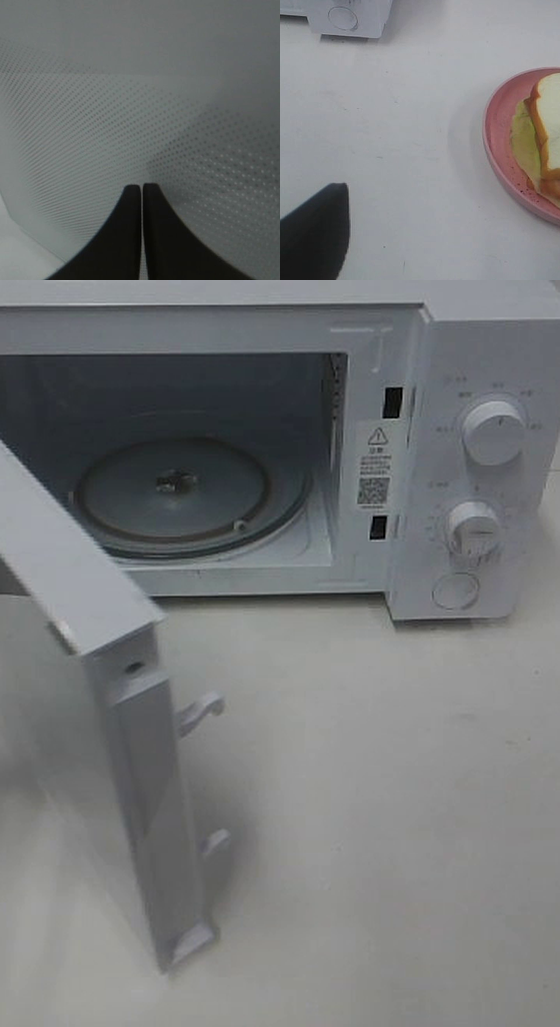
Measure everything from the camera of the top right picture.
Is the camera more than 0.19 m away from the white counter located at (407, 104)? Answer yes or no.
yes
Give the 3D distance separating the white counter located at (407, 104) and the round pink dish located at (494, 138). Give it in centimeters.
11.8
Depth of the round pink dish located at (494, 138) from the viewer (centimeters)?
42.2
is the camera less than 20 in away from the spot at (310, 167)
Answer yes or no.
yes
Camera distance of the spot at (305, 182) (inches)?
16.2
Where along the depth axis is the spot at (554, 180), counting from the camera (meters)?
0.372
